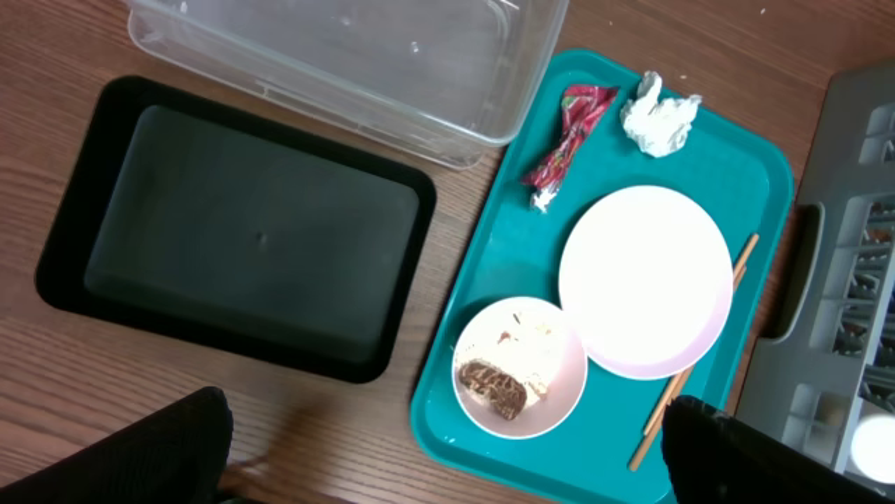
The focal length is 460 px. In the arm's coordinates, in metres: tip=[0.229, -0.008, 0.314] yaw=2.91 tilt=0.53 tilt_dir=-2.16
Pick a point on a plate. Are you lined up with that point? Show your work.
Plate: pixel (645, 268)
Spot straight below the gripper: (376, 302)
Error right in the image: about 0.266 m
Error up in the image: about 0.033 m
Image right, in the arm's axes = (cos(yaw), sin(yaw)) = (cos(2.91), sin(2.91)) = (-0.973, 0.230)
Image up, in the arm's axes = (-sin(yaw), cos(yaw)) = (-0.230, -0.973)
Move = error right * image right + error up * image up = 0.266 * (-0.973, 0.230) + 0.033 * (-0.230, -0.973) = (-0.266, 0.029) m
Target = tip + move = (0.229, -0.008) + (-0.266, 0.029) = (-0.037, 0.021) m
Distance to move = sqrt((-0.266)^2 + 0.029^2) = 0.268 m
Lined up (within 0.02 m)? 0.268 >= 0.02, so no
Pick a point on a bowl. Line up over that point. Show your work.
Bowl: pixel (539, 419)
Spot straight below the gripper: (376, 302)
Error right in the image: about 0.142 m
Error up in the image: about -0.102 m
Image right, in the arm's axes = (cos(yaw), sin(yaw)) = (cos(2.91), sin(2.91)) = (-0.973, 0.230)
Image up, in the arm's axes = (-sin(yaw), cos(yaw)) = (-0.230, -0.973)
Move = error right * image right + error up * image up = 0.142 * (-0.973, 0.230) + (-0.102) * (-0.230, -0.973) = (-0.115, 0.132) m
Target = tip + move = (0.229, -0.008) + (-0.115, 0.132) = (0.114, 0.124) m
Distance to move = sqrt((-0.115)^2 + 0.132^2) = 0.175 m
Already lined up (within 0.02 m)? 0.175 >= 0.02, so no
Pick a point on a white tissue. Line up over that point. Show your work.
White tissue: pixel (657, 121)
Spot straight below the gripper: (376, 302)
Error right in the image: about 0.259 m
Error up in the image: about 0.172 m
Image right, in the arm's axes = (cos(yaw), sin(yaw)) = (cos(2.91), sin(2.91)) = (-0.973, 0.230)
Image up, in the arm's axes = (-sin(yaw), cos(yaw)) = (-0.230, -0.973)
Move = error right * image right + error up * image up = 0.259 * (-0.973, 0.230) + 0.172 * (-0.230, -0.973) = (-0.292, -0.108) m
Target = tip + move = (0.229, -0.008) + (-0.292, -0.108) = (-0.063, -0.116) m
Distance to move = sqrt((-0.292)^2 + (-0.108)^2) = 0.311 m
Already lined up (within 0.02 m)? 0.311 >= 0.02, so no
